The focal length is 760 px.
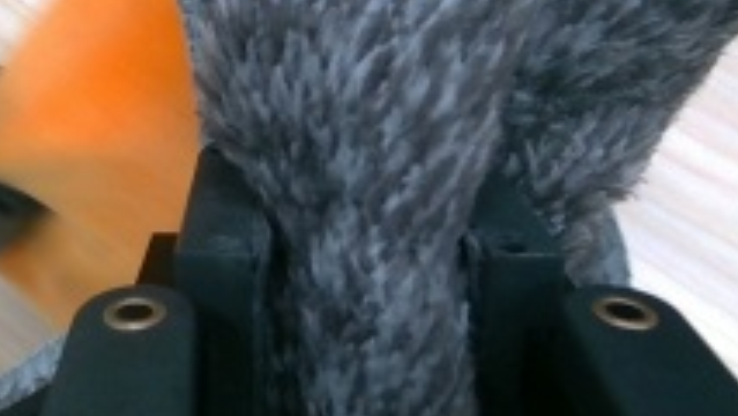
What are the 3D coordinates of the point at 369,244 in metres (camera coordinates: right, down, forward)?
(0.000, 0.004, 0.079)

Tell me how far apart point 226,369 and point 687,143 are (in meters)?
0.208

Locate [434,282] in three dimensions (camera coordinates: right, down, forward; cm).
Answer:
(0.6, 0.7, 7.9)

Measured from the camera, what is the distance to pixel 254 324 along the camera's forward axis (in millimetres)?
77

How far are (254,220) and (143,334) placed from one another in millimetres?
19

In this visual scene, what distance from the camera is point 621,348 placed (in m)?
0.070

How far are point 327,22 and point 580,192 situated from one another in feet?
0.157

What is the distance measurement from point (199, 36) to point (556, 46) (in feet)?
0.145

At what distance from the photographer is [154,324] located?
0.228 feet

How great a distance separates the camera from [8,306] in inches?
7.69

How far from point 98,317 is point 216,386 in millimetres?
15

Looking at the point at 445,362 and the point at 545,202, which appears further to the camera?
the point at 545,202

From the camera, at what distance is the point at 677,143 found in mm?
247

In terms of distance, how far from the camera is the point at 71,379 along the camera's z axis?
0.061 meters

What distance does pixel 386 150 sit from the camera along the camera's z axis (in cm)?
7.8

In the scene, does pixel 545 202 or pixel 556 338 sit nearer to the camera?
pixel 556 338

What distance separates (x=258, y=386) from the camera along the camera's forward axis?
79 millimetres

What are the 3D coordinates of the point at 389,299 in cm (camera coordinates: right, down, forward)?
(0.2, 0.9, 7.8)

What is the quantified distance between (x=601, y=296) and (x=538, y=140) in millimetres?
32

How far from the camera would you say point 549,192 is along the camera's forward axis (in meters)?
0.107
